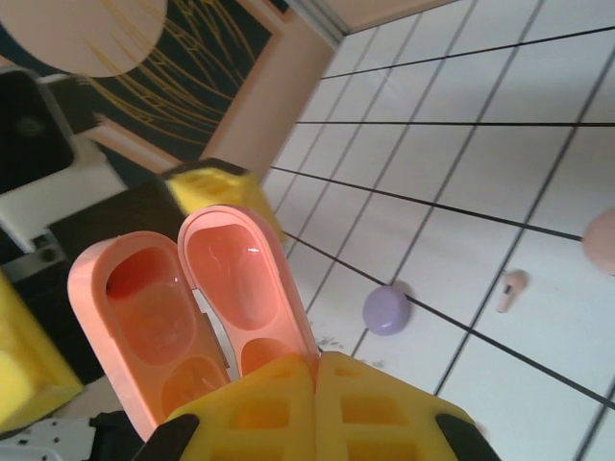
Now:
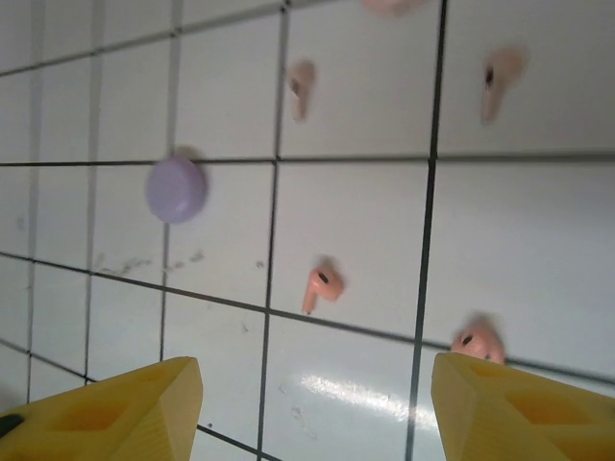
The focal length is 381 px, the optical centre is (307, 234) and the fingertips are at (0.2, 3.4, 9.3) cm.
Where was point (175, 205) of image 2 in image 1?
[382, 322]
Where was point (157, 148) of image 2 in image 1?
[385, 275]
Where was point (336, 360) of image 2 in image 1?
out of view
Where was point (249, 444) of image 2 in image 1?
out of view
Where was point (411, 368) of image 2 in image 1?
out of view
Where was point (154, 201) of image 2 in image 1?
[367, 311]
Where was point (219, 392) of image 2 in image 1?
out of view
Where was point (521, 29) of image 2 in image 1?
out of view
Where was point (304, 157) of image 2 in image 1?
[493, 339]
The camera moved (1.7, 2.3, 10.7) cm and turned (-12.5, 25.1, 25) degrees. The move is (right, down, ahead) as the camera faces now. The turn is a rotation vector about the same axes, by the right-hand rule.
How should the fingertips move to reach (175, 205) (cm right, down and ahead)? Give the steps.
In image 1: (382, 322)
Lens distortion: small
Corrected for the turn = (382, 322) rotated by (12.5, -25.1, -25) degrees = (229, 236)
Disparity in x = 229 - 175 = 54 px
Pixels from centre = 229 - 307 = -78 px
Depth = (focal length * move right - pixels from centre * move ahead) / disparity = (381 * 1.7 - (-78) * 10.7) / 54 = (647.7 - (-834.6)) / 54 = 1482.3 / 54 = 27.4 cm
Right of the camera = (x - centre x) * depth / focal length = (175 - 307) * 27.4 / 381 = -9.5 cm
Down from the camera = (y - centre y) * depth / focal length = (205 - 234) * 27.4 / 381 = -2.1 cm
From the fingertips = (right, down, depth) - fingertips = (-9.5, -2.1, 27.4) - (0.2, 3.4, 9.3) = (-9.7, -5.5, 18.1) cm
Between the fingers? no
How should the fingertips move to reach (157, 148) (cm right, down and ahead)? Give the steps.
In image 1: (385, 275)
Lens distortion: small
Corrected for the turn = (385, 275) rotated by (12.5, -25.1, -25) degrees = (212, 192)
Disparity in x = 212 - 157 = 55 px
Pixels from centre = 212 - 307 = -95 px
Depth = (focal length * move right - pixels from centre * move ahead) / disparity = (381 * 1.7 - (-95) * 10.7) / 55 = (647.7 - (-1016.5)) / 55 = 1664.2 / 55 = 30.3 cm
Right of the camera = (x - centre x) * depth / focal length = (157 - 307) * 30.3 / 381 = -11.9 cm
Down from the camera = (y - centre y) * depth / focal length = (148 - 234) * 30.3 / 381 = -6.8 cm
From the fingertips = (right, down, depth) - fingertips = (-11.9, -6.8, 30.3) - (0.2, 3.4, 9.3) = (-12.1, -10.2, 21.0) cm
Between the fingers? no
